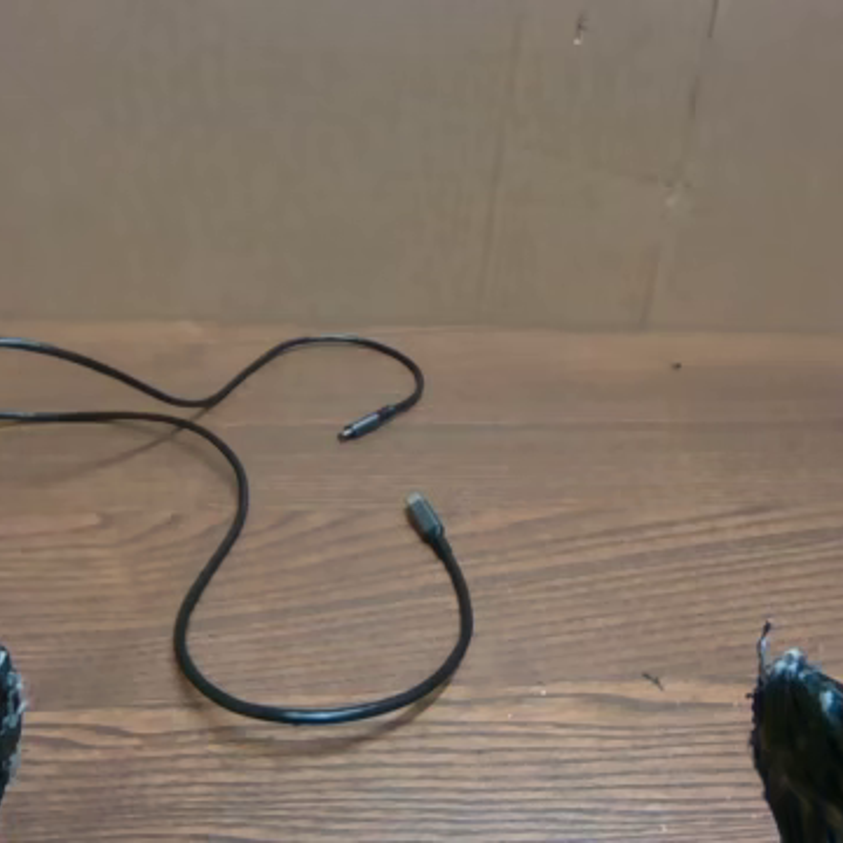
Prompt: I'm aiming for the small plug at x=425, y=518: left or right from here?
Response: Right.

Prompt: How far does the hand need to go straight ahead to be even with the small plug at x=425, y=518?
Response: 10.3 inches.

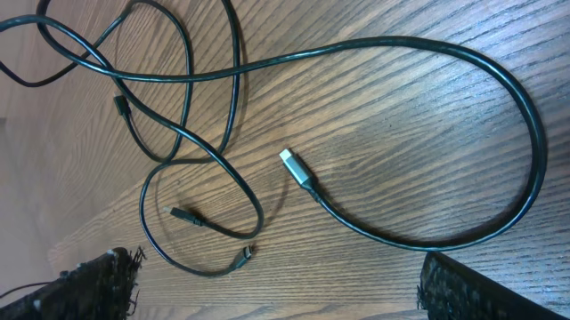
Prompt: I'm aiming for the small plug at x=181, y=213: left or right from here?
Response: Left.

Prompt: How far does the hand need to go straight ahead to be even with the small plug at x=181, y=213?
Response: 6.7 inches.

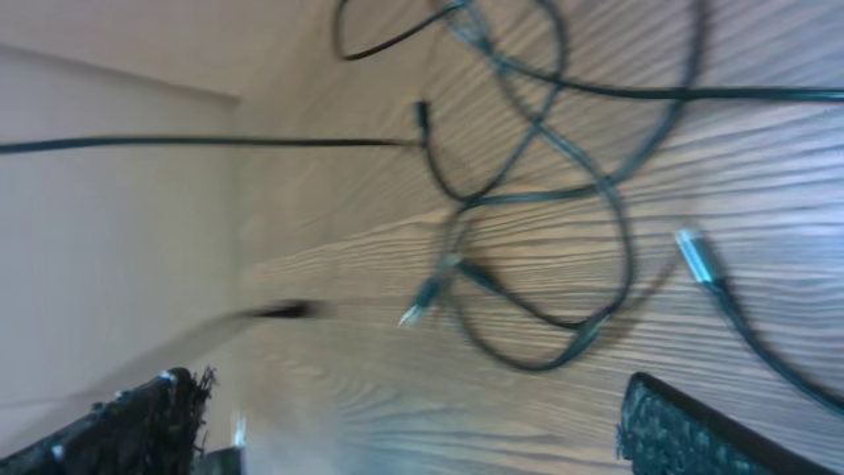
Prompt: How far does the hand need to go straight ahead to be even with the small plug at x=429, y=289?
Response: 10.0 inches.

